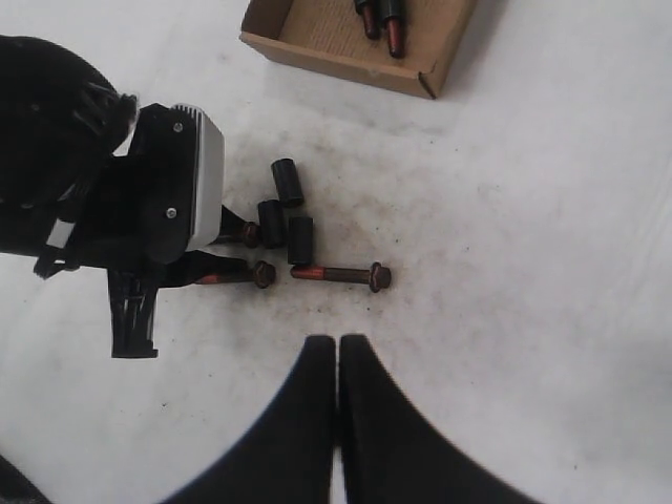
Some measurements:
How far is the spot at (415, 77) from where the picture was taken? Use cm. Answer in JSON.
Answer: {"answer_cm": 32}
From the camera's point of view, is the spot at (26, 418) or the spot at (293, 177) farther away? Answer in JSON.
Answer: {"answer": "spot at (26, 418)"}
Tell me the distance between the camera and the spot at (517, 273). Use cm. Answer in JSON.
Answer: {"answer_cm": 31}
